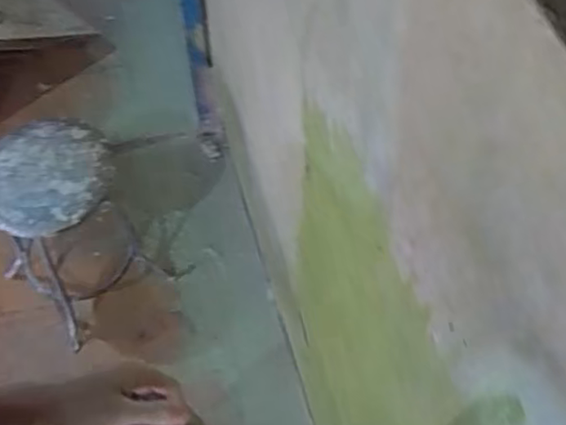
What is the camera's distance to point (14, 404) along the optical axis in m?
0.54

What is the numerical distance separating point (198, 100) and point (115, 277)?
548 millimetres

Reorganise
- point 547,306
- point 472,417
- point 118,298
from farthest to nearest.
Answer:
1. point 118,298
2. point 472,417
3. point 547,306

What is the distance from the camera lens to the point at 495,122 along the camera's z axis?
32.8 cm

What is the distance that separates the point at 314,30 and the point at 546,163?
0.39 metres

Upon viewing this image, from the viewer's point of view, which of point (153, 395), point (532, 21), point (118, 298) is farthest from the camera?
point (118, 298)

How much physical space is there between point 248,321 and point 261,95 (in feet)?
1.94

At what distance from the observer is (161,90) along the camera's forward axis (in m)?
1.82

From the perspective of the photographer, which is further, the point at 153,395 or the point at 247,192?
the point at 247,192

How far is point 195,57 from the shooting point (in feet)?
5.49

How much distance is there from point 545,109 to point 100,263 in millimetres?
1510

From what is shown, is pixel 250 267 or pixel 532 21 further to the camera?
pixel 250 267

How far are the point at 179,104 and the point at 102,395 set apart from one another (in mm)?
1367

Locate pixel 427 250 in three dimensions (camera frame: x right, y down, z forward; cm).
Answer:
(10.9, 2.9, 47.6)

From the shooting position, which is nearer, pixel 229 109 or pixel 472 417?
pixel 472 417

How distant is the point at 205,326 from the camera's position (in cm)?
162.7

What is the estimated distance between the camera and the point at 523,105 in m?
0.29

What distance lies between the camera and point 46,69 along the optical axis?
1.99m

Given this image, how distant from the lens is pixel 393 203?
1.668ft

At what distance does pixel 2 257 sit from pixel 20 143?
53.3cm

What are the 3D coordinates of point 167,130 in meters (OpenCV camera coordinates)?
(-0.348, -0.246, 1.873)

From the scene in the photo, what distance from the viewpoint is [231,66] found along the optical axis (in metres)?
1.63

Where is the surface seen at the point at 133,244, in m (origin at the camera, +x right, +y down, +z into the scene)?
(-0.389, 0.084, 1.625)
